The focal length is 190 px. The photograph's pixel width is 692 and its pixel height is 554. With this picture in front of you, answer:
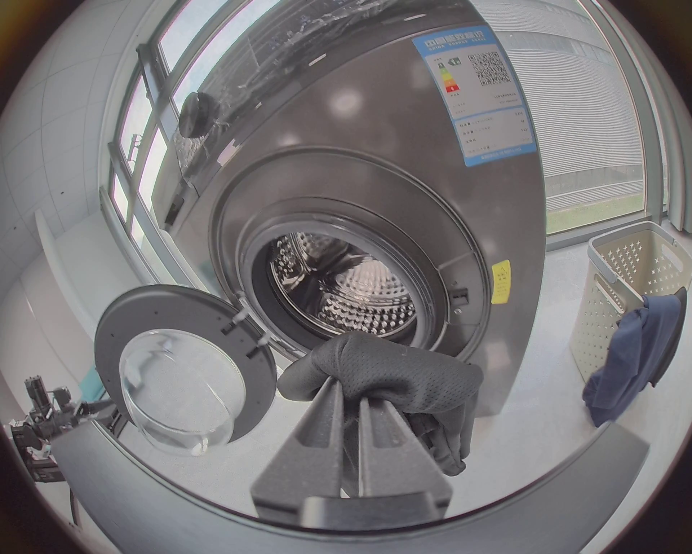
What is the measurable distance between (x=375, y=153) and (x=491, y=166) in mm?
95

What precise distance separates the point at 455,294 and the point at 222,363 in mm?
433

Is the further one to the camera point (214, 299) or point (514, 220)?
point (214, 299)

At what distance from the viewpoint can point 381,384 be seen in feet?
0.237

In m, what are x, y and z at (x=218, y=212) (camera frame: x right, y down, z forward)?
(-0.187, -0.094, 0.235)

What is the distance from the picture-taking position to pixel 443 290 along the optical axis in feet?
0.659

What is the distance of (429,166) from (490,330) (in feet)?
0.691

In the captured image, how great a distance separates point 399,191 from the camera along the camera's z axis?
0.506 feet

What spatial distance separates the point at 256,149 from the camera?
16.1 centimetres

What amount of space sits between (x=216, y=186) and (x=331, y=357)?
25.6 centimetres

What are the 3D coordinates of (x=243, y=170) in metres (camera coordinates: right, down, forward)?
(-0.118, -0.122, 0.181)

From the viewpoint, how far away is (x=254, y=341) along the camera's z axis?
1.192ft

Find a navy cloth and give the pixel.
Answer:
[633,346]

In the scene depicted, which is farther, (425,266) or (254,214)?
(254,214)

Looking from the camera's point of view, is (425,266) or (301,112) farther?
(425,266)

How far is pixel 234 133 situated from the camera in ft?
0.496

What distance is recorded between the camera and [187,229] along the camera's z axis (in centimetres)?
27.8

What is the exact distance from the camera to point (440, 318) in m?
0.224
